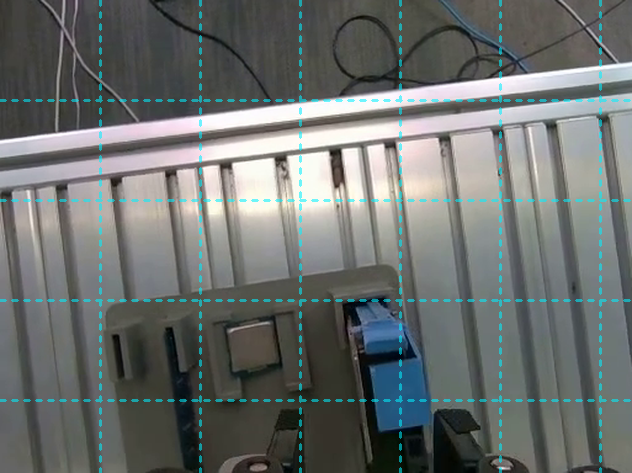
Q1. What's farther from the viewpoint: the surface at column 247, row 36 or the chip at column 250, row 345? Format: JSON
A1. {"estimate": "surface at column 247, row 36"}

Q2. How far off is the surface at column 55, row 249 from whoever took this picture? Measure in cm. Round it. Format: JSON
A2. {"estimate_cm": 36}

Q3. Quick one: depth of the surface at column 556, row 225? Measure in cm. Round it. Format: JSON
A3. {"estimate_cm": 35}

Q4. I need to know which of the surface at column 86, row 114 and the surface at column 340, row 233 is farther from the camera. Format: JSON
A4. {"estimate": "surface at column 86, row 114"}

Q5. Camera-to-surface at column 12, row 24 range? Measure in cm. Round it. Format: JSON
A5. {"estimate_cm": 124}

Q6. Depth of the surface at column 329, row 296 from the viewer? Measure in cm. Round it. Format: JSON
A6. {"estimate_cm": 34}

